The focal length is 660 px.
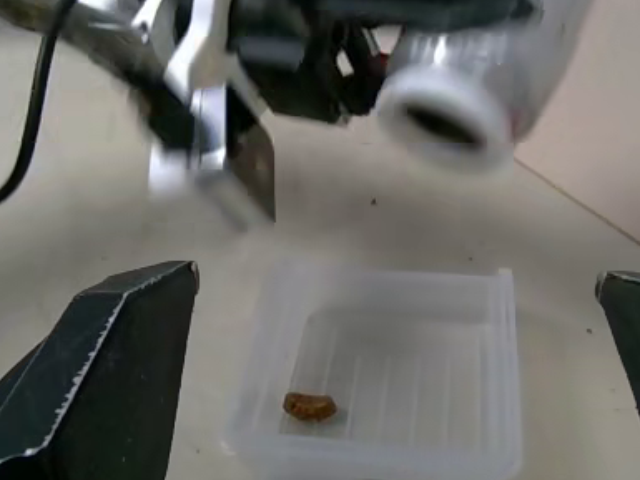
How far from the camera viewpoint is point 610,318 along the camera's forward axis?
10.1 cm

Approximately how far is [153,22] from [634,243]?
9.93 inches

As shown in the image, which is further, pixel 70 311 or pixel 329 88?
pixel 329 88

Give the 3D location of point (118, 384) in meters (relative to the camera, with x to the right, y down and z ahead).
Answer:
(-0.022, 0.016, 0.072)

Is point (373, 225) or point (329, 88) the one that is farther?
point (373, 225)

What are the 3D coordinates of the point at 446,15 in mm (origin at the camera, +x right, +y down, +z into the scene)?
(40, -72, 206)

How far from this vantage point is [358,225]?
355 mm

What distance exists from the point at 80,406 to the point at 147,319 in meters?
0.018

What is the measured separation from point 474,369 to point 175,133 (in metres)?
0.158

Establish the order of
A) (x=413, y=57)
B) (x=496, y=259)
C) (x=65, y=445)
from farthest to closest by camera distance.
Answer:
(x=496, y=259), (x=413, y=57), (x=65, y=445)

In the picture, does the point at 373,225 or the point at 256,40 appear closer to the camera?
the point at 256,40

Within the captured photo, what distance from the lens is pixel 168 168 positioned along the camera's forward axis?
0.737 ft

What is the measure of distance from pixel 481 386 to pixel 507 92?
12.9 cm

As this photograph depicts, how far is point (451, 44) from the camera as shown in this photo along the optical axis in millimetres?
205

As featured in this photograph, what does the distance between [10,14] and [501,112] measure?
209mm

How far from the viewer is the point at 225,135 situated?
0.221 metres

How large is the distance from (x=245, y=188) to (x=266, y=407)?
0.099 metres

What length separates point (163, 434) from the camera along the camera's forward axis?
87 mm

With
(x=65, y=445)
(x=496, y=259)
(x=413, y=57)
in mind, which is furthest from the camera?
(x=496, y=259)

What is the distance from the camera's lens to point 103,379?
69 mm

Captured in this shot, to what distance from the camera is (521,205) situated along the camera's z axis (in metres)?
0.359

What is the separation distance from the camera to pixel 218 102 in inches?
8.83

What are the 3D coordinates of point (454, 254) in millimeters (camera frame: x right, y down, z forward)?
(69, 7, 334)
